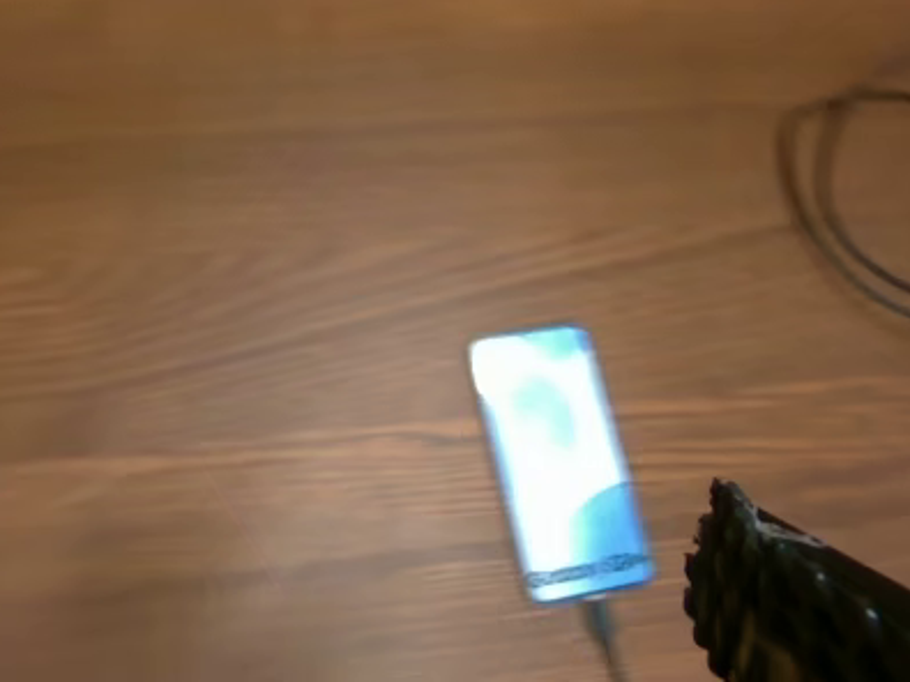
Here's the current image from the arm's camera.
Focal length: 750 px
Input: The phone at <560, 461>, left or right of the fingertips, and how much? (Unit: centimetres) No need to be exact. Positive means left.
Output: -13
Input: Determine the axial distance between the fingertips and the phone at <560, 461>. (Unit: centimetres) No need to be exact.
Output: 29
